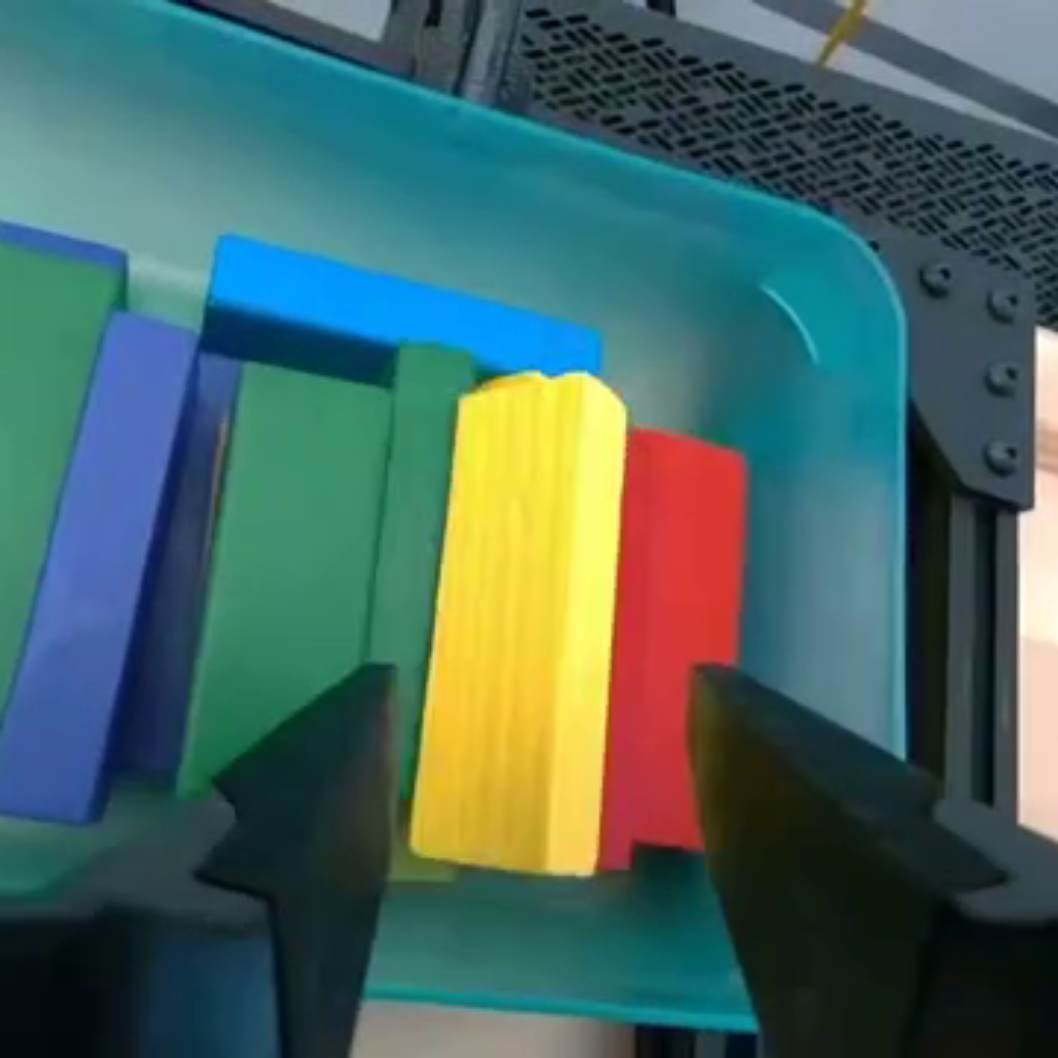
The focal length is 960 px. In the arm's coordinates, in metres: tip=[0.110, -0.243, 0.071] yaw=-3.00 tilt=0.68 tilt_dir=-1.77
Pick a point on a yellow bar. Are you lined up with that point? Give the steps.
Yellow bar: pixel (518, 601)
Spot straight below the gripper: (476, 715)
Gap right in the picture ≈ 0.005 m
Gap up in the picture ≈ 0.016 m
Picture right, in the arm's axes = (cos(yaw), sin(yaw)) = (cos(-3.00), sin(-3.00)) = (-0.990, -0.141)
Picture up, in the arm's axes = (-sin(yaw), cos(yaw)) = (0.141, -0.990)
Move = gap right × picture right + gap up × picture up = 0.005 × (-0.990, -0.141) + 0.016 × (0.141, -0.990) = (-0.003, -0.017) m
New position = tip + move = (0.110, -0.243) + (-0.003, -0.017) = (0.107, -0.260) m
Length of the move = √((-0.003)² + (-0.017)²) = 0.017 m
Lined up (within 0.02 m)? 0.017 < 0.02, so yes
